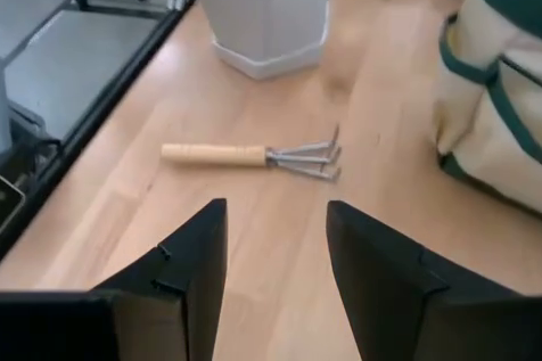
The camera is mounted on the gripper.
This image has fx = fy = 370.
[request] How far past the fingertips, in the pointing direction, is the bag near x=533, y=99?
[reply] 10 centimetres.
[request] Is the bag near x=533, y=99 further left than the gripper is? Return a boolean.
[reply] false
